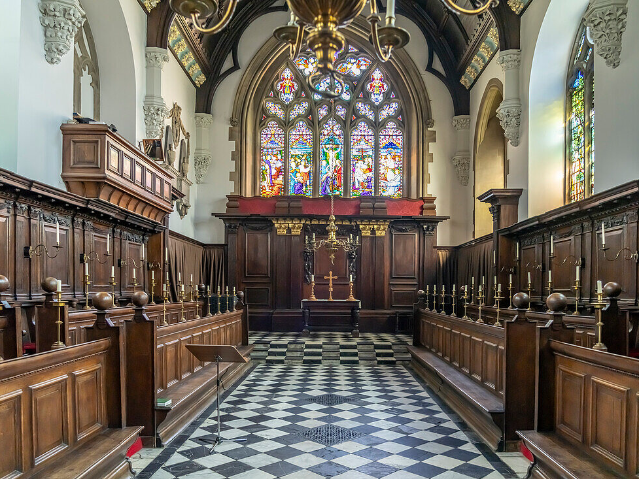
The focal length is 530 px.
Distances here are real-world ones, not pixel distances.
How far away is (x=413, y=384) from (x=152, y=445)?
172 inches

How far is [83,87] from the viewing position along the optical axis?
1014 centimetres

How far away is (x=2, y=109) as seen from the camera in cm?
688

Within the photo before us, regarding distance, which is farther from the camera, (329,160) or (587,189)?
(329,160)

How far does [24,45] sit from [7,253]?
9.46 ft

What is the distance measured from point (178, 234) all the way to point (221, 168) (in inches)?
150

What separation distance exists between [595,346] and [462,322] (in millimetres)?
3308

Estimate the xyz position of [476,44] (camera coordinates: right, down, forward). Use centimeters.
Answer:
(382, -474, 1290)

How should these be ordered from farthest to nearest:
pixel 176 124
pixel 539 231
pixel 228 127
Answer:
pixel 228 127 → pixel 176 124 → pixel 539 231

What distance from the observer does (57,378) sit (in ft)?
11.6

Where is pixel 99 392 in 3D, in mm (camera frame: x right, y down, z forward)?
(-1713, 1194, 4206)

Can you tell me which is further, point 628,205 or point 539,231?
point 539,231

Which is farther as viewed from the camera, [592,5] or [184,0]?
[592,5]

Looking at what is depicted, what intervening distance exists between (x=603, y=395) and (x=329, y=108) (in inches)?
550

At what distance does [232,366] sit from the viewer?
847 cm

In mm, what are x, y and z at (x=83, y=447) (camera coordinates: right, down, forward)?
(-1640, 1446, 3751)

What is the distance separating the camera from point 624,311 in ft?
16.2

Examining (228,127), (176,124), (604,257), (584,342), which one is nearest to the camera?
(584,342)

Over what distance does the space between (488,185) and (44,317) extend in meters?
12.0

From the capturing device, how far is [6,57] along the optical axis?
689 cm

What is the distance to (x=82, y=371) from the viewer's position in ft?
12.8

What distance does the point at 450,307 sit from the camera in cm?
1407

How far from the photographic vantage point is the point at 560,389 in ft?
13.2
